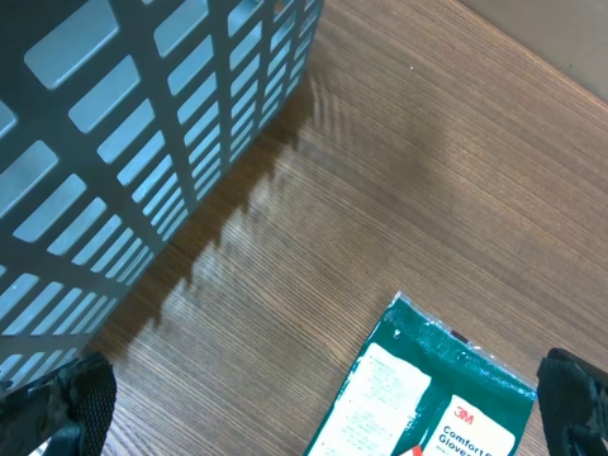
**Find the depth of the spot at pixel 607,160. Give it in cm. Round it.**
I'd say 39 centimetres.

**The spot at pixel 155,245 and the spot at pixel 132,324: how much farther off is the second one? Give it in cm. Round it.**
5 centimetres.

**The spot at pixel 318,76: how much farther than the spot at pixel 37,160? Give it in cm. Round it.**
27 centimetres, approximately.

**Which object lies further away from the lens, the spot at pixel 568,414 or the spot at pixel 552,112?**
Farther: the spot at pixel 552,112

